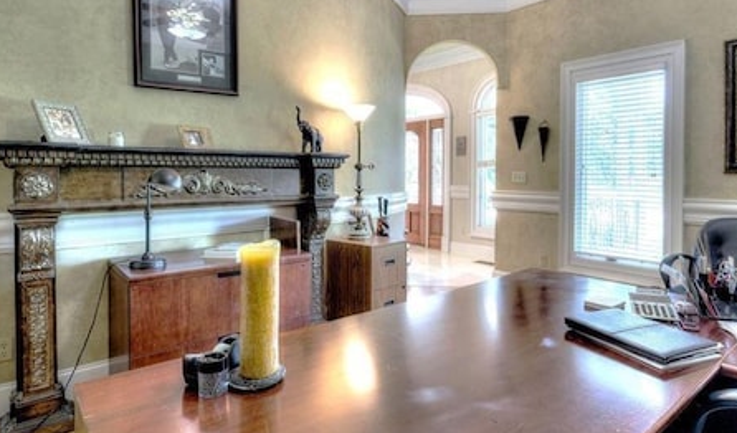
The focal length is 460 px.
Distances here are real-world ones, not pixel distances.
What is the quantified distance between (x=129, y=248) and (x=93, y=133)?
0.65 metres

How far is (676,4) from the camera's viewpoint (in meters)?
3.42

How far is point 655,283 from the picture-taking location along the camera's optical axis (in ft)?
12.2

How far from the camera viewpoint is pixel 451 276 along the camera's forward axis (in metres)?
5.55

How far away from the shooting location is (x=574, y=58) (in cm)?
402

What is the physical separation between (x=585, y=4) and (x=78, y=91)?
3.87 meters

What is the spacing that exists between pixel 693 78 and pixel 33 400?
455 cm

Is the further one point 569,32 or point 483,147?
point 483,147

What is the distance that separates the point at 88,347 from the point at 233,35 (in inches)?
78.9

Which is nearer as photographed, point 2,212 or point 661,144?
point 2,212

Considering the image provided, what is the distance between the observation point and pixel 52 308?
7.35 feet

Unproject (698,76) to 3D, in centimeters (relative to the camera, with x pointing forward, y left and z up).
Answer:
(334, -247, 104)

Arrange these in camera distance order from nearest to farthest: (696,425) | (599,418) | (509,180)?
(599,418) → (696,425) → (509,180)

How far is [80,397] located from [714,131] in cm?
401

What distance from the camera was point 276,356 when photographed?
1.02 m

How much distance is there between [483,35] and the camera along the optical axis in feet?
14.8

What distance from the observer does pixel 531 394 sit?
36.7 inches

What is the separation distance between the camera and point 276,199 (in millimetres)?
3000

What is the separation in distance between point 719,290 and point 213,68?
281 centimetres

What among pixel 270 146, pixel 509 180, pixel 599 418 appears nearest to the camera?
pixel 599 418

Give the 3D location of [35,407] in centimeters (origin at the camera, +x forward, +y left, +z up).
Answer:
(221, 152, -88)

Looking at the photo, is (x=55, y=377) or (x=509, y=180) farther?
(x=509, y=180)

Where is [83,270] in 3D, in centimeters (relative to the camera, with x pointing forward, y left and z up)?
(251, 149, -28)
